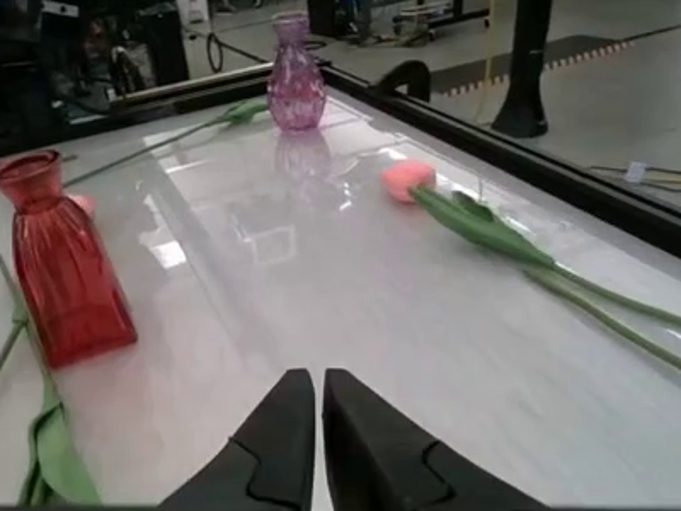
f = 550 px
- How far would the fingers have to move in a straight line to touch the red vase at pixel (72,288)?
- Roughly 0.223 m.
- For alignment with the pink tulip at pixel (412,172), how should the TCP move sideways and vertically in the tool frame?
- 0.099 m right and 0.001 m up.
- Could you tell me how far to the left or right the stem at pixel (549,280) is from the fingers?
- 0.155 m right.
- How far forward is the stem at pixel (549,280), measured from the fingertips along where the gripper points?
- Roughly 0.210 m.
- how far forward must the claw go to be level with the pink tulip at pixel (412,172)
- Roughly 0.328 m.
